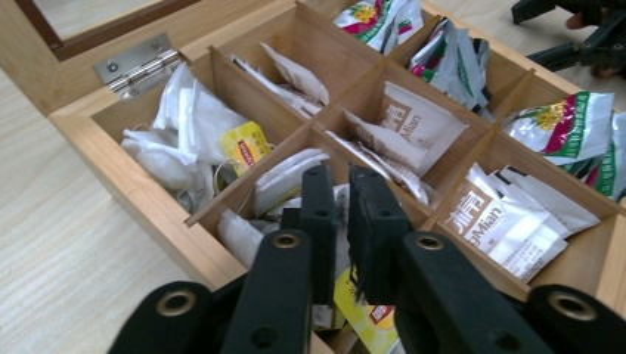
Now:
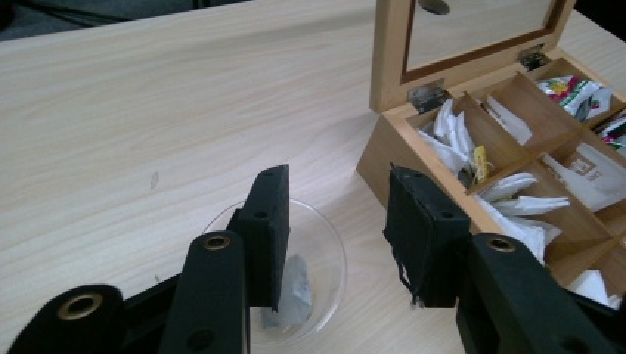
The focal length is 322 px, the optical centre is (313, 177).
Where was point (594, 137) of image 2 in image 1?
[402, 71]
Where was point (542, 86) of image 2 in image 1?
[345, 15]
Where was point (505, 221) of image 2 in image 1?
hidden
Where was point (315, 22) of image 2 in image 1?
out of view
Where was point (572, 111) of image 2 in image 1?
[378, 41]
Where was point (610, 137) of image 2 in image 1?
[422, 66]
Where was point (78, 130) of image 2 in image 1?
out of view
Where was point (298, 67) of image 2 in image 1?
hidden
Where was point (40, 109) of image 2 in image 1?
out of view
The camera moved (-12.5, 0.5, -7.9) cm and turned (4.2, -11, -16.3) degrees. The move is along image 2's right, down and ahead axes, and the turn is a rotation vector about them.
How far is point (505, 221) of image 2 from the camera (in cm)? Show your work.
Same point in image 1: hidden, so can't triangulate
Estimated depth ≈ 20.1 cm
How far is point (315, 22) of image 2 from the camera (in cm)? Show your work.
Same point in image 1: out of view, so can't triangulate
Estimated depth ≈ 41.6 cm
